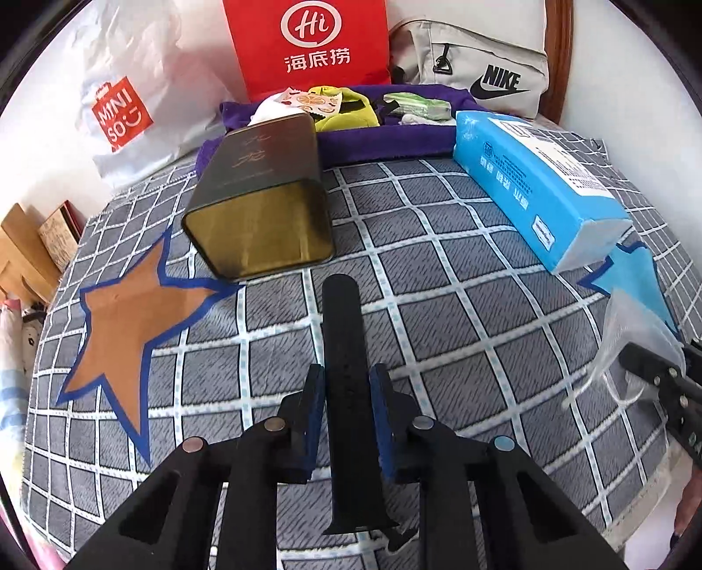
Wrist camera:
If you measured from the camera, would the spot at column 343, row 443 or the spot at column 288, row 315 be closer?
The spot at column 343, row 443.

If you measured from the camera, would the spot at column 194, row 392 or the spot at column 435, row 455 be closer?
The spot at column 435, row 455.

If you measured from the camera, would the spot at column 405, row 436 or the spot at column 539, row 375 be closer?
The spot at column 405, row 436.

